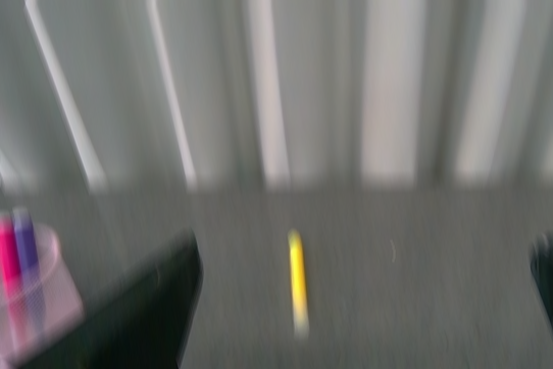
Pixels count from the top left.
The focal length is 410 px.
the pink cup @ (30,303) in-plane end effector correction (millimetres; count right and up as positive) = [-259, -204]
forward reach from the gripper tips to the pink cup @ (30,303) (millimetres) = 157
